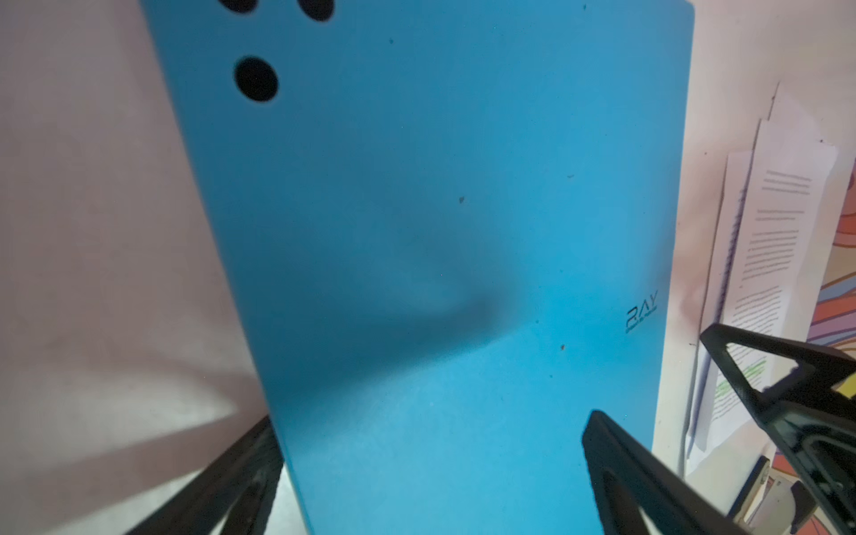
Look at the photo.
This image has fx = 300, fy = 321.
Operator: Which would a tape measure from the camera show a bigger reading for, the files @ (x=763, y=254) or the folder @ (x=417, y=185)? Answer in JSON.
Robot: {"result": "the files"}
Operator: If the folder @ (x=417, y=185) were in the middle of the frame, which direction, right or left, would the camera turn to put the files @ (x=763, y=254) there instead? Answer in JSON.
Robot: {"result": "right"}
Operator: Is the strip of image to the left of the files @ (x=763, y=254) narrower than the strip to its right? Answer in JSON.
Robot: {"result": "no"}
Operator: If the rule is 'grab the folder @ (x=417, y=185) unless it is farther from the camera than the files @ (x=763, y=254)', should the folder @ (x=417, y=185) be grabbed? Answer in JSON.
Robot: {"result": "yes"}
